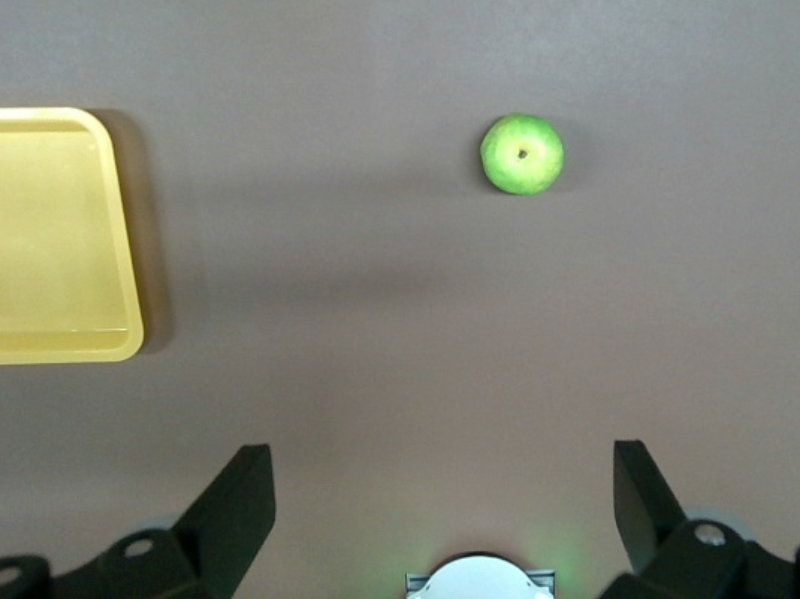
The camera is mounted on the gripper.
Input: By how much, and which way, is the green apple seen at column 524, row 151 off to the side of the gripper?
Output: 5.2 cm to the right or so.
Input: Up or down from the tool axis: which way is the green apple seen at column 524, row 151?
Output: Move the gripper up.
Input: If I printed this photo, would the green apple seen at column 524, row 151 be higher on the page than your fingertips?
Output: Yes.
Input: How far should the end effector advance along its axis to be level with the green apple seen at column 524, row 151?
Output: That'd be 37.5 cm.
